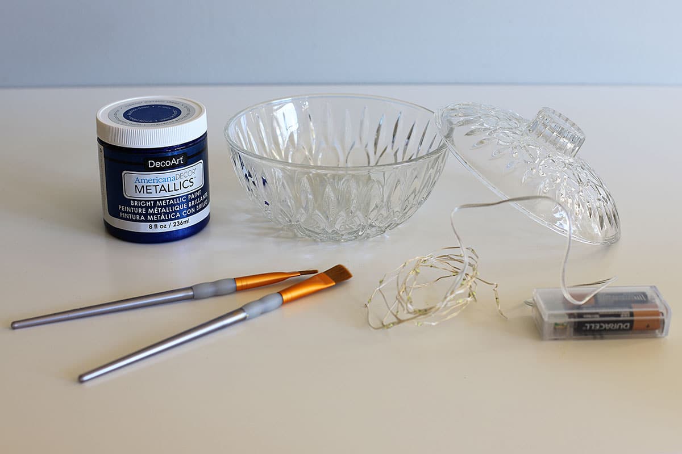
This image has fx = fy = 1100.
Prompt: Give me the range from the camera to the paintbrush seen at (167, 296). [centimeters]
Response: roughly 62.1 centimeters

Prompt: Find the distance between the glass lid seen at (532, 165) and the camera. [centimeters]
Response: roughly 67.5 centimeters

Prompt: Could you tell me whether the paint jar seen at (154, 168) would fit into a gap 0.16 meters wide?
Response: yep

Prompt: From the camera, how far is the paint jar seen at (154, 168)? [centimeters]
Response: roughly 65.8 centimeters

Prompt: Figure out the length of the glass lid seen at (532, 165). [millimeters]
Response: roughly 132 millimeters

